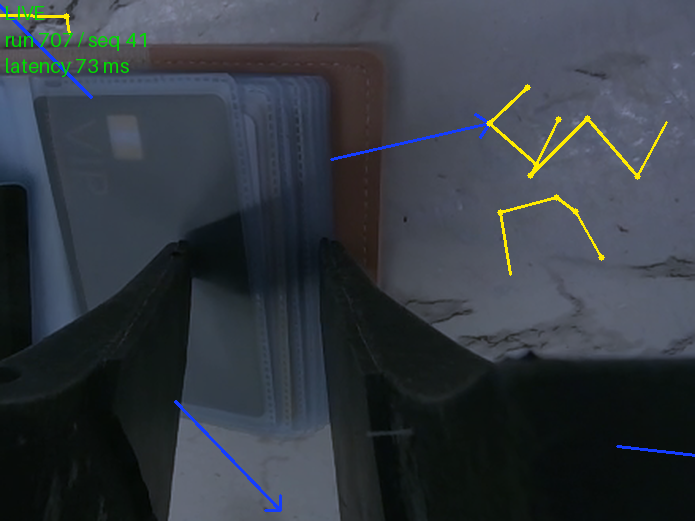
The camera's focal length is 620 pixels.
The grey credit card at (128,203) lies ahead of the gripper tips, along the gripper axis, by 1.1 cm.
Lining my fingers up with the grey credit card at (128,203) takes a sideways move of 3.2 cm left.
